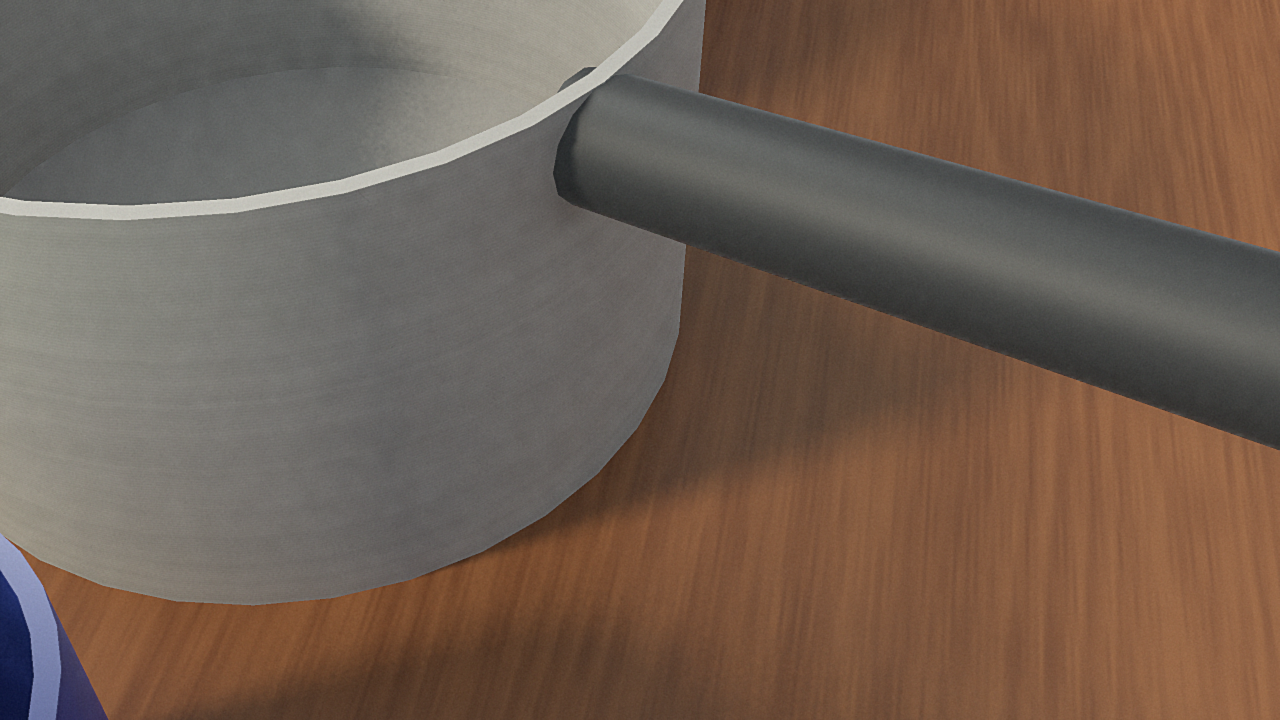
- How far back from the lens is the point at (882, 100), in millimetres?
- 376 mm
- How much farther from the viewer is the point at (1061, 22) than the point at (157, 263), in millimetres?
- 198 mm
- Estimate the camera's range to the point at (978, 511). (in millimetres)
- 285 mm
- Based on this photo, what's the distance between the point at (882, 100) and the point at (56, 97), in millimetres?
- 202 mm
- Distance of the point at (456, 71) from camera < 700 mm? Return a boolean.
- true
